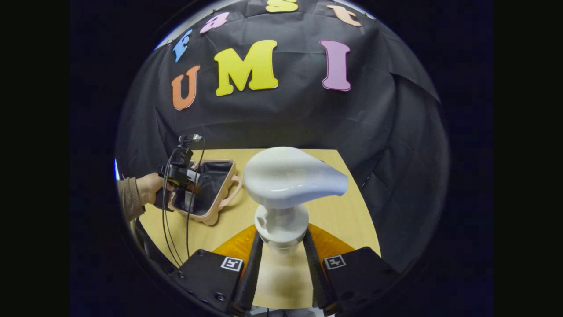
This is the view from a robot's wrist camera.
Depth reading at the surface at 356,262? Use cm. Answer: Roughly 6.1 cm.
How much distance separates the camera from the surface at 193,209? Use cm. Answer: The depth is 43.6 cm.
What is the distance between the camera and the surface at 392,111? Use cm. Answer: The surface at 392,111 sits about 63.2 cm away.
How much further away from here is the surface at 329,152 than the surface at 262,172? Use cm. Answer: About 72.5 cm.
